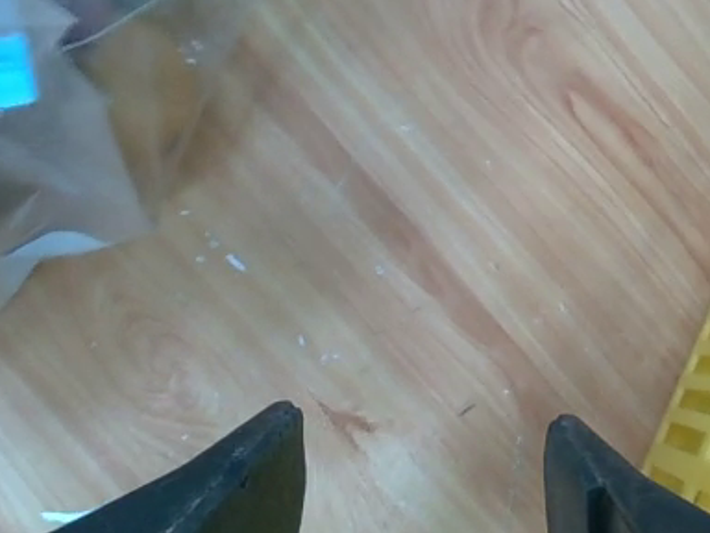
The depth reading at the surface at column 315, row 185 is 31.4 centimeters.
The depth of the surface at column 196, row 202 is 31.2 centimeters.
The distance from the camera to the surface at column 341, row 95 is 31.7 centimeters.
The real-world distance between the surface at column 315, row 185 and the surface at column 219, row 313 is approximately 6.1 centimeters.
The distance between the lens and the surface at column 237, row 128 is 31.4 centimeters.
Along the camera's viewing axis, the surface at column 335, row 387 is 30.7 centimeters out.
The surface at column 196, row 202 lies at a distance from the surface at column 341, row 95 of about 6.9 centimeters.
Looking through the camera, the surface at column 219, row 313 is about 30.8 centimeters away.
